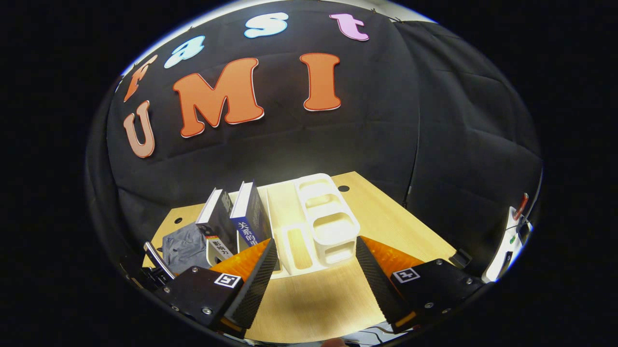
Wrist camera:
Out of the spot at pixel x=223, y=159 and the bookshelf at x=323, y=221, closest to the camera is the bookshelf at x=323, y=221.
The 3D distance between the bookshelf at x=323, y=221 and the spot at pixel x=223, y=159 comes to 486 millimetres.
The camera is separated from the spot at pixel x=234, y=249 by 254 millimetres.
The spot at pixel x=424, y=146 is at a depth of 595 millimetres.
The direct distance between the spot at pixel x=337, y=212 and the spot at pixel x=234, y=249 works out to 230 millimetres.
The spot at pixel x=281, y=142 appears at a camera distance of 572 millimetres.
